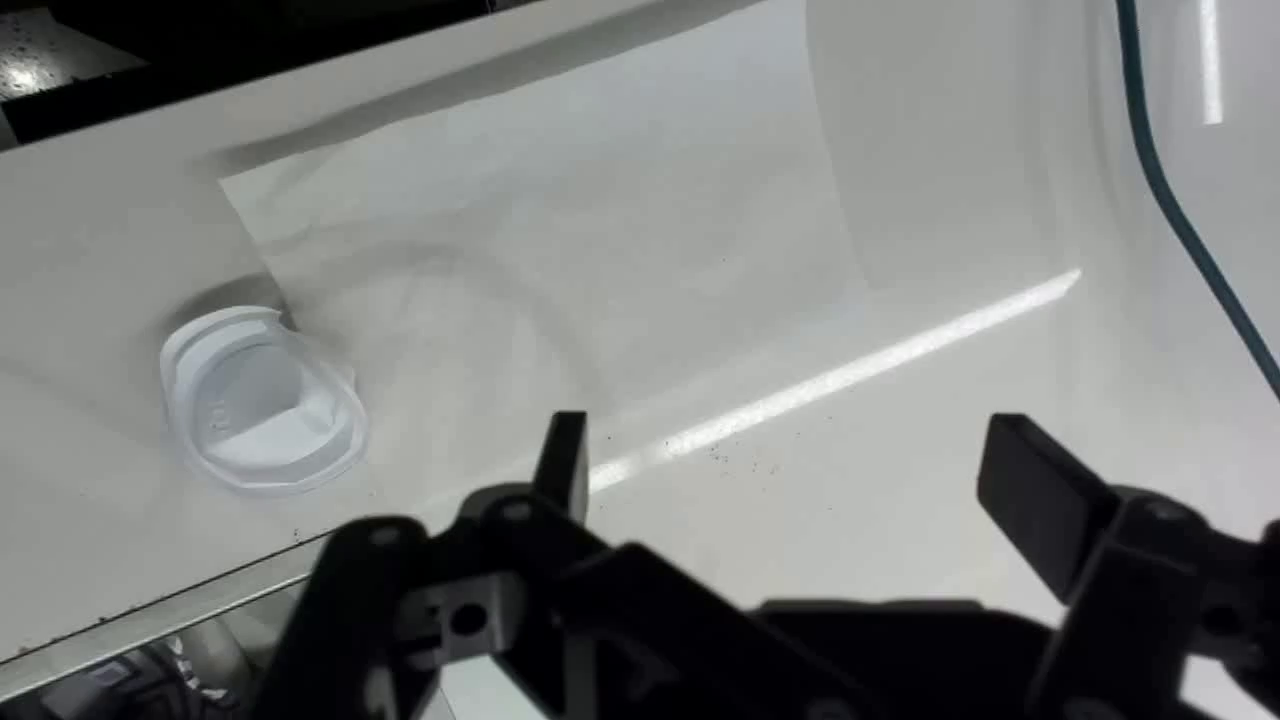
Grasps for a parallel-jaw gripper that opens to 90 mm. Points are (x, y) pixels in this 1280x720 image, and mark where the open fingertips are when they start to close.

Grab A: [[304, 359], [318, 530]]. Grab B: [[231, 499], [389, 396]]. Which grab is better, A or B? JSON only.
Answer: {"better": "B", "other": "finger_hits_object"}

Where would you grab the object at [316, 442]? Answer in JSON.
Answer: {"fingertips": [[160, 395], [381, 405]]}

